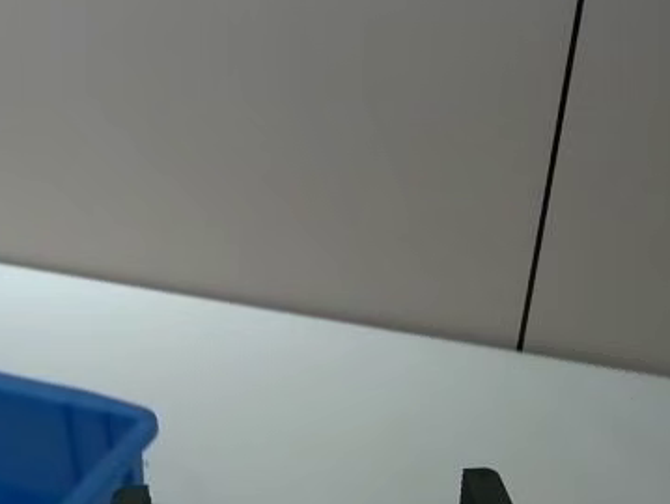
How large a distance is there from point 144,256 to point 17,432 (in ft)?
0.94

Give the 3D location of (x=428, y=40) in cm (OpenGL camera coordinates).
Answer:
(6.4, 14.6, -52.7)

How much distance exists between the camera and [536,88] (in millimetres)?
518

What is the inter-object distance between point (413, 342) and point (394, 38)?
229 mm

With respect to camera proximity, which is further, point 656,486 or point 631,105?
point 631,105

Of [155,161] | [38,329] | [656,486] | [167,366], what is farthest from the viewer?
[155,161]

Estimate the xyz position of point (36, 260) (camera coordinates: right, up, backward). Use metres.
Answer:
(-0.286, -0.008, -0.688)

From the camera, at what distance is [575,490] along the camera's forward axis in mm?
435

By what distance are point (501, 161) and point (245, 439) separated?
267 millimetres

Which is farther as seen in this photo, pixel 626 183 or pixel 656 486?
pixel 626 183

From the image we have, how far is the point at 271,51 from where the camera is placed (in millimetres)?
558

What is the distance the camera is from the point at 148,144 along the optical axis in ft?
2.02

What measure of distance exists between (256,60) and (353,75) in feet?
0.25

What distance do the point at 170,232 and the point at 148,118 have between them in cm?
9.9

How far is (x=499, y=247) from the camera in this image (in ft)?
1.86

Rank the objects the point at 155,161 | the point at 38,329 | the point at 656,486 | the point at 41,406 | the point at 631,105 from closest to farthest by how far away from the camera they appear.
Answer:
1. the point at 41,406
2. the point at 656,486
3. the point at 631,105
4. the point at 38,329
5. the point at 155,161

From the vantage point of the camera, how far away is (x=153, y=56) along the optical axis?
0.58 m

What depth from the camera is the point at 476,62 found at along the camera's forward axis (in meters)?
0.52

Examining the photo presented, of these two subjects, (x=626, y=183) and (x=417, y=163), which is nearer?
(x=626, y=183)

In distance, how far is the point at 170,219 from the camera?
25.01 inches

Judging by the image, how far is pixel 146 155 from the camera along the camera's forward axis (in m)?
0.62

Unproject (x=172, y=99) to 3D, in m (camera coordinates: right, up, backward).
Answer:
(-0.131, 0.122, -0.594)

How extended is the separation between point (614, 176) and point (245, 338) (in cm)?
29.6
